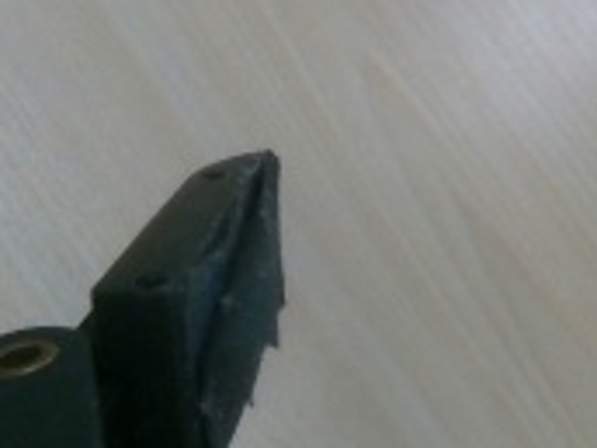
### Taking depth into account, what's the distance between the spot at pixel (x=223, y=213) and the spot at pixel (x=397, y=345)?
about 12.9 cm

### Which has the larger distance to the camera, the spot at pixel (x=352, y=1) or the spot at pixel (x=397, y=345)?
the spot at pixel (x=352, y=1)

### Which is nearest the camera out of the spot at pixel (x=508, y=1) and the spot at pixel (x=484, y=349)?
the spot at pixel (x=484, y=349)

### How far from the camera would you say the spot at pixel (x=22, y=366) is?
about 7.2 cm

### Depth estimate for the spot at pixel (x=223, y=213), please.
about 8.4 cm

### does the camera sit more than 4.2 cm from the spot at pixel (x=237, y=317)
yes

